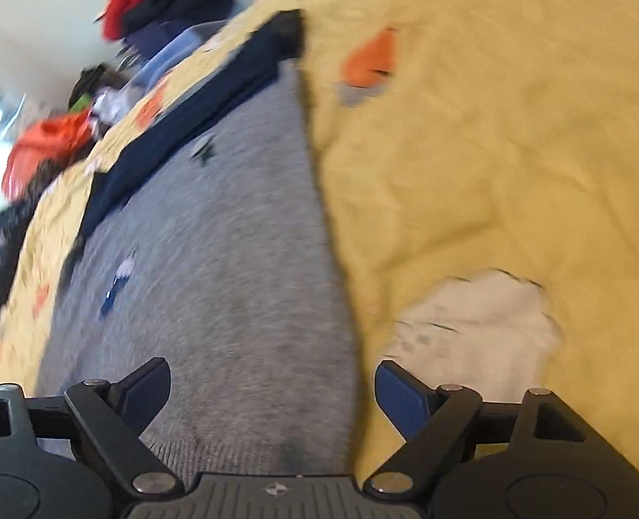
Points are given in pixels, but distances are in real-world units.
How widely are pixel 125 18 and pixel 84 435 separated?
2036 millimetres

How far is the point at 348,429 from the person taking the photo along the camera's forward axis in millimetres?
156

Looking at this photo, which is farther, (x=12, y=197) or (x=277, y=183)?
(x=12, y=197)

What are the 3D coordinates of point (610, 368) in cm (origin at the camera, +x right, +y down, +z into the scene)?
(10.2, 3.6, 10.9)

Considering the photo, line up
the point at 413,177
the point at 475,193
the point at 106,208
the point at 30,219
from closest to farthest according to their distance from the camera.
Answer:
1. the point at 475,193
2. the point at 413,177
3. the point at 106,208
4. the point at 30,219

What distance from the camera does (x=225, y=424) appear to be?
192 mm

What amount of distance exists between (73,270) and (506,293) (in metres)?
0.523

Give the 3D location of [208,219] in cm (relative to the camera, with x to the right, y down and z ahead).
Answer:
(-8.8, -3.2, 31.0)

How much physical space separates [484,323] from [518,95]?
0.126 meters

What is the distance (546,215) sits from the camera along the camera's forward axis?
0.152 metres

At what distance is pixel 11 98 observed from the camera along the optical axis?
2.081m

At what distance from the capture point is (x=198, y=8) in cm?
147.0

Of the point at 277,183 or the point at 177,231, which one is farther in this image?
the point at 177,231

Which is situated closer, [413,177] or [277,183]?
[413,177]

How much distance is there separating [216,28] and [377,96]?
2.906 feet

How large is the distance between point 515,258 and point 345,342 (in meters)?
0.083

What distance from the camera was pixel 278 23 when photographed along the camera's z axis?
15.20 inches

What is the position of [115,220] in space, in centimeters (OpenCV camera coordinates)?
(-25.9, -5.1, 46.8)

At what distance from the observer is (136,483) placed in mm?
51

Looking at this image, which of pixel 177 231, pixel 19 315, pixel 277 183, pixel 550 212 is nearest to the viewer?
pixel 550 212

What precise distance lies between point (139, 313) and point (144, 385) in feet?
0.714

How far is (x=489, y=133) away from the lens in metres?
0.189

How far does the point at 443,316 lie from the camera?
162 millimetres
